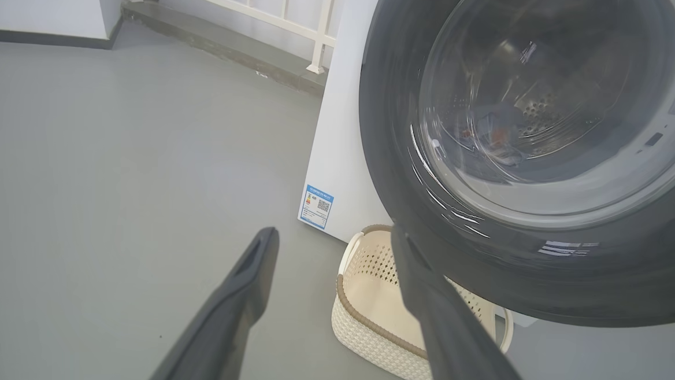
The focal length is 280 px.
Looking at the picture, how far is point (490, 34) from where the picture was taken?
1.167 ft

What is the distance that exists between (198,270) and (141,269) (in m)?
0.085

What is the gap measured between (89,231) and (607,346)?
1092 mm

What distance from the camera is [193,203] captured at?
22.70 inches

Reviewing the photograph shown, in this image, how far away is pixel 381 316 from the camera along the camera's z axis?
0.516m

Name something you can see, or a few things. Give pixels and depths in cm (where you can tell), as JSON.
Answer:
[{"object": "blue label", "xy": [317, 206], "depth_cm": 60.1}, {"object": "white railing", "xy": [285, 4]}]

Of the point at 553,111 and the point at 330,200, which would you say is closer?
the point at 553,111

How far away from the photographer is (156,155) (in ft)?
2.083

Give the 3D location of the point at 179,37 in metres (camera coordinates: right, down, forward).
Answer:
(-0.599, -0.579, 1.041)

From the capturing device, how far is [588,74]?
34.1cm

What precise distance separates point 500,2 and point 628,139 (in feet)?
0.822

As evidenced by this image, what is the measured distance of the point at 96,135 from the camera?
2.035 ft

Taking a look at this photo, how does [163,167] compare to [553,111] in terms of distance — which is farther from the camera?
[163,167]

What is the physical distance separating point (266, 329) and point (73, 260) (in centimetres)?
31.5

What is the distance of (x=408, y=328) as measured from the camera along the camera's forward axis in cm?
50.3

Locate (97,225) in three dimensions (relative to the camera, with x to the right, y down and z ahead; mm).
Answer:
(-412, 61, 478)

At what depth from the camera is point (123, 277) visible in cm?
43.2

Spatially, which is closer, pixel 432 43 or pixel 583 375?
pixel 432 43
